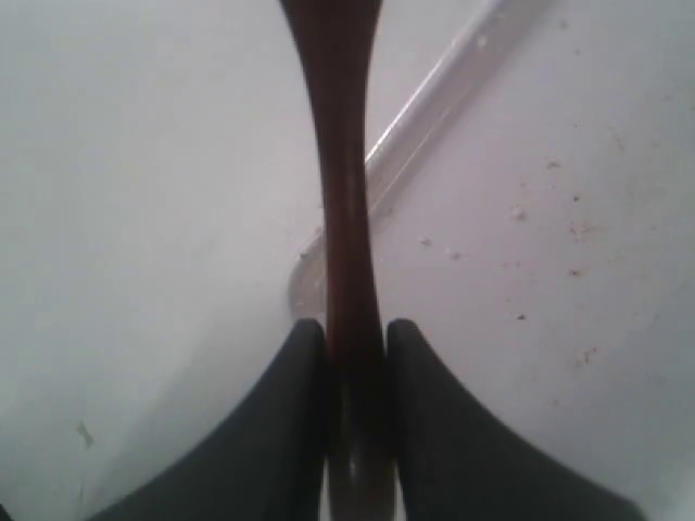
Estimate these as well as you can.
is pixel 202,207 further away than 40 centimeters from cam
nope

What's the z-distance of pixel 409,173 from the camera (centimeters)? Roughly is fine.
24

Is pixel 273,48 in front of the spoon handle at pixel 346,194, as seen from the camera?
nope

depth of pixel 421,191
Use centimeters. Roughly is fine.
24

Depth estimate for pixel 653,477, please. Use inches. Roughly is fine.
8

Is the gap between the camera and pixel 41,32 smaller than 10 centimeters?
nope

